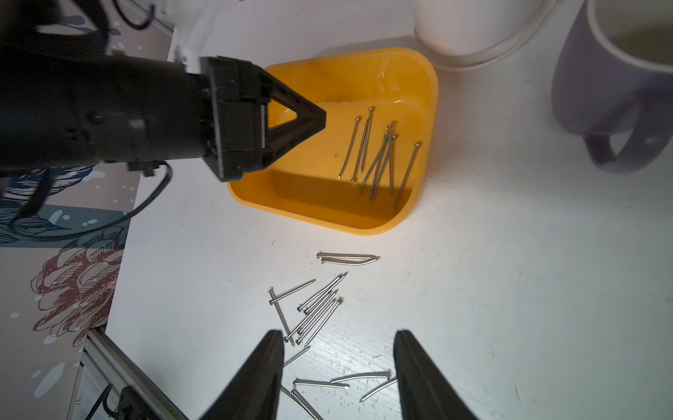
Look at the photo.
Q: Determine the left-right offset of the white cutlery holder located at <470, 25> from the fingertips. (Unit: inches)
A: 4.3 right
Q: State the lateral offset of the purple-grey mug located at <600, 91> with respect to the gripper tips. (Unit: inches)
A: 6.0 right
Q: Measure the gap from the fingertips to the dozen loose nails located at <320, 309>. (Unit: inches) Leave out the unit.
A: 8.0
